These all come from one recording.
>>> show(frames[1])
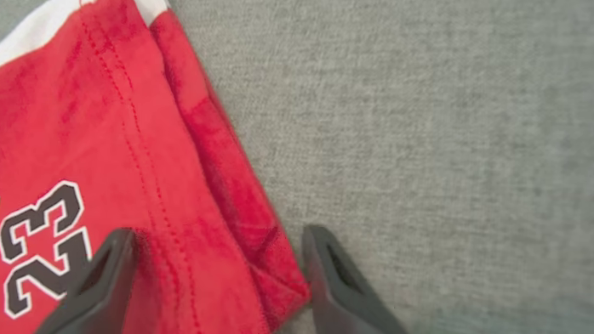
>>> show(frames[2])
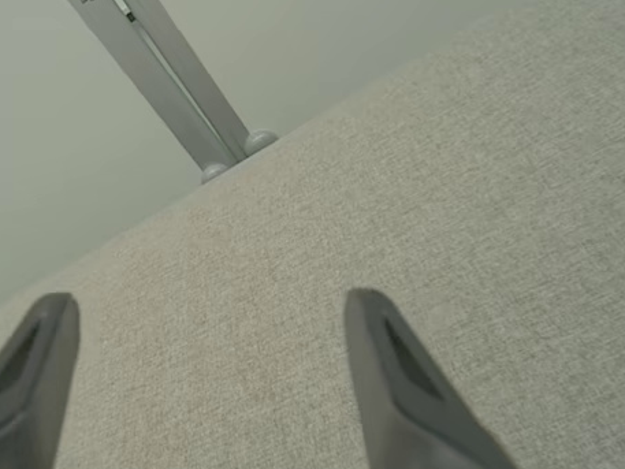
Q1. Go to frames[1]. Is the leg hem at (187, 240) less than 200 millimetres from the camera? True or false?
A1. true

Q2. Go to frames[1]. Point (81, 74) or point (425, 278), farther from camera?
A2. point (81, 74)

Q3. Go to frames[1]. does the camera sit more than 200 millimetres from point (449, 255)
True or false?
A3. false

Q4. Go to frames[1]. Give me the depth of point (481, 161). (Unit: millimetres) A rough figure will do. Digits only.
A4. 92

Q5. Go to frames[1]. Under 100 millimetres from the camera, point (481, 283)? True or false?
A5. true

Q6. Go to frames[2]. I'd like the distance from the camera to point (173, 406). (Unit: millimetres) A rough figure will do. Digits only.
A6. 270

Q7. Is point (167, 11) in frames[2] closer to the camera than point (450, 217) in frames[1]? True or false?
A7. false

